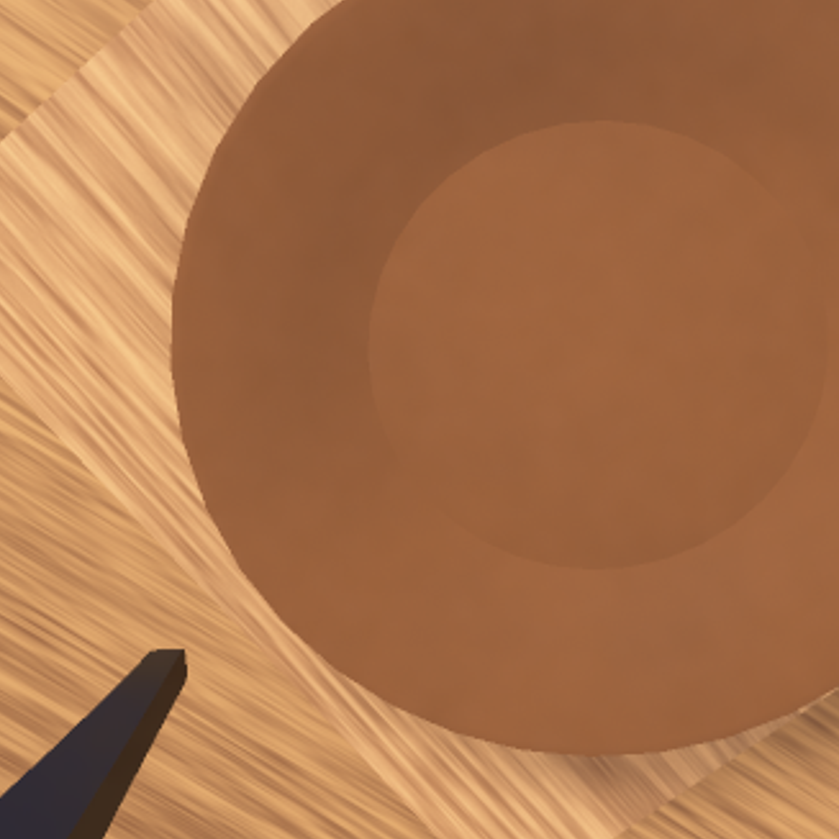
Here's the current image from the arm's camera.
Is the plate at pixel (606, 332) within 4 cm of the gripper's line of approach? yes
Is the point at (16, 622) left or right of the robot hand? Left, no doubt.
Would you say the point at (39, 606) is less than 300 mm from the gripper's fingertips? yes
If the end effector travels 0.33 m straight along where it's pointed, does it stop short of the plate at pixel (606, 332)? no
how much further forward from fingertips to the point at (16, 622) Around 16.2 cm forward.
